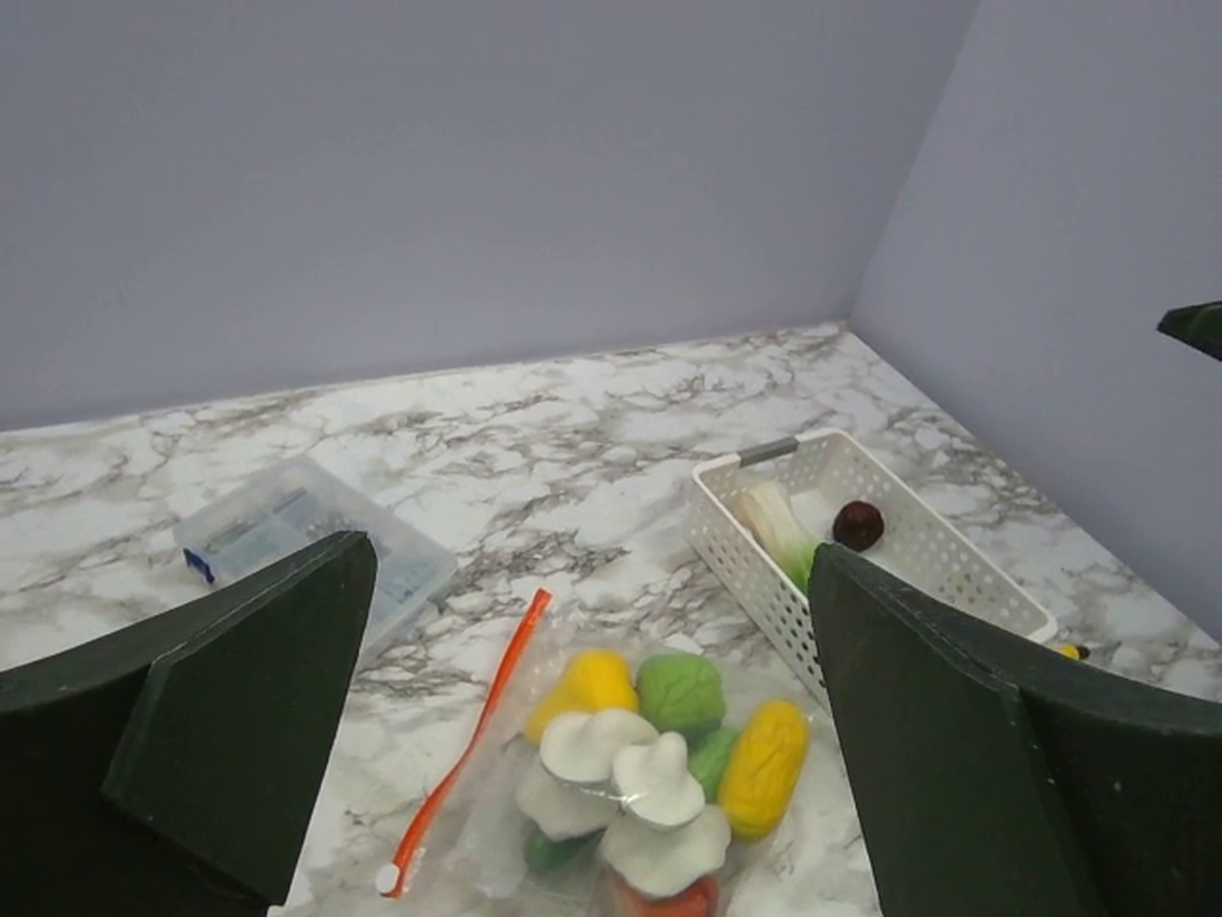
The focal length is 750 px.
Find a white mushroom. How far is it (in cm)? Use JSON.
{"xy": [659, 864], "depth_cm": 44.4}
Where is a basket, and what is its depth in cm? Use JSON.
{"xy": [825, 469], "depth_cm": 83.0}
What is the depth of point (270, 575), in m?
0.12
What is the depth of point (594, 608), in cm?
67.8
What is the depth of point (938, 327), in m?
1.06
